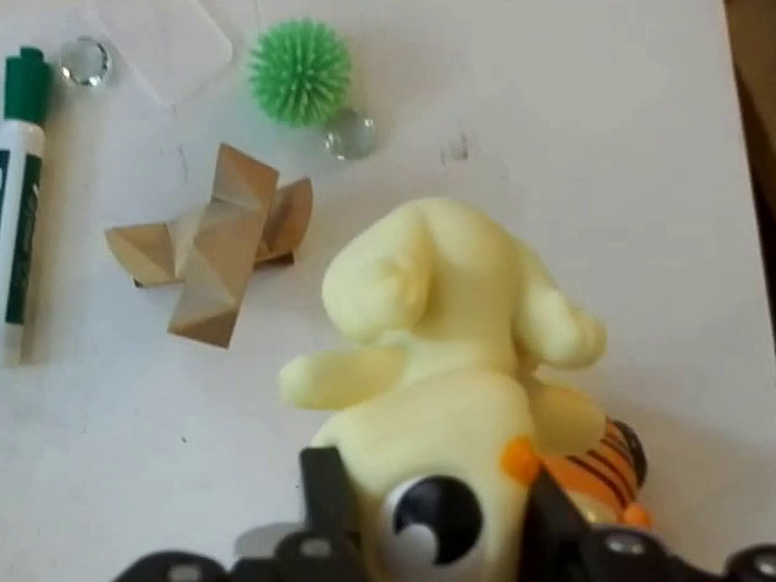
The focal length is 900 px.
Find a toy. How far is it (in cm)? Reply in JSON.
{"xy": [301, 62], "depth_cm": 32.5}
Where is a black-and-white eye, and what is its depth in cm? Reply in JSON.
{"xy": [431, 515], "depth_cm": 14.4}
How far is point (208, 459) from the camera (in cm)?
36.0
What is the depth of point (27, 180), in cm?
34.0
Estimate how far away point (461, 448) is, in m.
0.15
